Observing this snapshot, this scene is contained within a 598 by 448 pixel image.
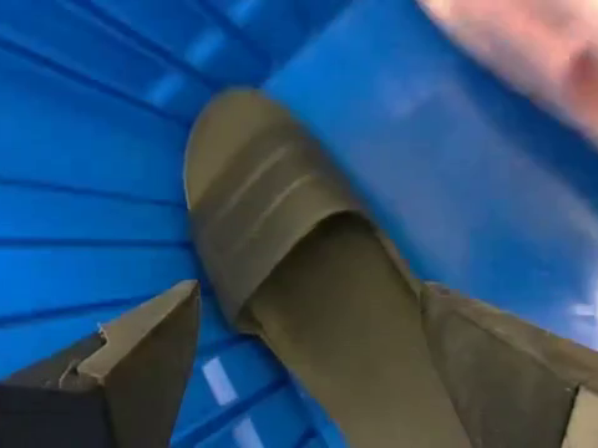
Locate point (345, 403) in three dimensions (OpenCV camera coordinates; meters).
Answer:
(0.022, 0.086, 0.194)

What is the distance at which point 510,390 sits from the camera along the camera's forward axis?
74mm

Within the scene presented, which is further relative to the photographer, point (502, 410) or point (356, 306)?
point (356, 306)

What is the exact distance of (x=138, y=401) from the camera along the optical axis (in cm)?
6.7

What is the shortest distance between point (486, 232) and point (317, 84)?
12.2cm

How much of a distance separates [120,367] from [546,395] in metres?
0.067

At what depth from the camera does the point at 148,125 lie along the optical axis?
0.714ft

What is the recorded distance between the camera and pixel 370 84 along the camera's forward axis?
0.735 feet

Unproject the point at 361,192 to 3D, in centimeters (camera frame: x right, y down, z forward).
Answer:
(3.3, -1.7, 22.1)

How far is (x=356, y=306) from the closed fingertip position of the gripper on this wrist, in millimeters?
96

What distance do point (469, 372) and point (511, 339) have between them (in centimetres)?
1.6

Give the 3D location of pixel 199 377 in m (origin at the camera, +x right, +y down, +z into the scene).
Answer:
(-0.043, 0.066, 0.171)

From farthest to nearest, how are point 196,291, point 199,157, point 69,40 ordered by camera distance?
point 199,157 > point 69,40 > point 196,291

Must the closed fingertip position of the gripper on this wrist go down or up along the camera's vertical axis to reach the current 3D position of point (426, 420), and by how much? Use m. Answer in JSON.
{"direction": "down", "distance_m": 0.066}

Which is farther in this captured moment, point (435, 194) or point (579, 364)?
point (435, 194)

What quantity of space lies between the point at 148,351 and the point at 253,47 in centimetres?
19.1

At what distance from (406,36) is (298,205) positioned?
0.370 feet

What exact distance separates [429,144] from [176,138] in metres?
0.141

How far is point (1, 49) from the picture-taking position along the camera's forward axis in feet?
0.494

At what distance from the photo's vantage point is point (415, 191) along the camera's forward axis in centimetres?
21.2

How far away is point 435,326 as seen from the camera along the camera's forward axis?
98 mm

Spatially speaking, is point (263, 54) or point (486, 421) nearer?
point (486, 421)

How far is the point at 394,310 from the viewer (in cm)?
19.4

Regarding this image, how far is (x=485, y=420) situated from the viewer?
8.1 cm

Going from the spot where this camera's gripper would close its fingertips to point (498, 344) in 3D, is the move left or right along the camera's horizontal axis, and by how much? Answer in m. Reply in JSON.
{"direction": "right", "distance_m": 0.034}

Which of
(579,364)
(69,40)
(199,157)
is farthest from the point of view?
(199,157)

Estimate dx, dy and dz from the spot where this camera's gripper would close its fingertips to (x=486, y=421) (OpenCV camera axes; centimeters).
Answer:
(3.3, 1.8, -3.0)
